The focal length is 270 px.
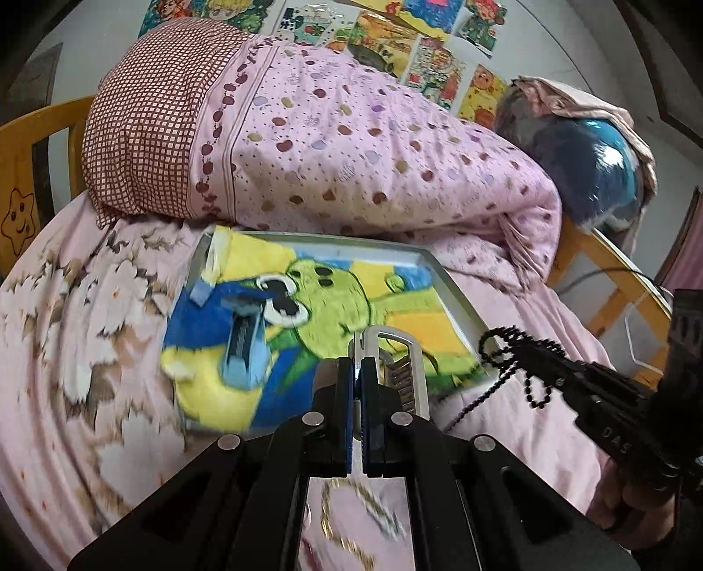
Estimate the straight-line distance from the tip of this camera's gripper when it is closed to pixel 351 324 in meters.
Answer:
0.182

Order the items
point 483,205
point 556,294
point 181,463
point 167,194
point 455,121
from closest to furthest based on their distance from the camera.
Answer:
1. point 181,463
2. point 167,194
3. point 483,205
4. point 455,121
5. point 556,294

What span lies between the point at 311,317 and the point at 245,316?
4.43 inches

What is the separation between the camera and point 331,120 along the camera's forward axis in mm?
304

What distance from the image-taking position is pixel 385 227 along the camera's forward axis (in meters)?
0.412

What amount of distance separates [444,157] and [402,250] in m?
0.164

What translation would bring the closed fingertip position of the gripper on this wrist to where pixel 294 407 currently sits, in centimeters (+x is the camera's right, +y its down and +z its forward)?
(-5.1, 6.2, 8.7)

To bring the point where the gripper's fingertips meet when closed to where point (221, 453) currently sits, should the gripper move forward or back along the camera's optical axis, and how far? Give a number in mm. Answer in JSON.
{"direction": "back", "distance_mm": 74}

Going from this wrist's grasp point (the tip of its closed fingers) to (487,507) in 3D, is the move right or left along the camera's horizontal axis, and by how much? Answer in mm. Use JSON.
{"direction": "right", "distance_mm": 30}

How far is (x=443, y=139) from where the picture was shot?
356 millimetres

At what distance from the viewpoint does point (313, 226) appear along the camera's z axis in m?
0.395

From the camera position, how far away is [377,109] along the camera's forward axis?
0.327 meters

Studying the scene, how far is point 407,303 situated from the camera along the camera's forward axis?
0.372m

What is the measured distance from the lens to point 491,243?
0.494 m

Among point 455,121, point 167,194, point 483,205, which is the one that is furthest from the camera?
point 455,121

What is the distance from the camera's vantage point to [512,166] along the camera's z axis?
0.358 meters

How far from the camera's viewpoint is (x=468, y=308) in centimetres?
36.3

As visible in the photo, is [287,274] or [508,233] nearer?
[287,274]

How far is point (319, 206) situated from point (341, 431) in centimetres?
32.7

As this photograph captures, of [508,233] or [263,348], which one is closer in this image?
[263,348]

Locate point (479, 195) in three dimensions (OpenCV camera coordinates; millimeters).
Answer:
(193, -153, 359)

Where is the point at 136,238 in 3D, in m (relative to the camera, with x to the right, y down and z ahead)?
(-0.313, -0.084, 0.292)

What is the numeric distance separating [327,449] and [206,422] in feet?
0.459

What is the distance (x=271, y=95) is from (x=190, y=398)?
0.369m

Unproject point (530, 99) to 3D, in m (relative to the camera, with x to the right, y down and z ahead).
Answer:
(0.467, -0.518, 0.449)

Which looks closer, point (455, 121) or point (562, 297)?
point (455, 121)

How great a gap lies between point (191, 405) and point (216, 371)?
0.058 metres
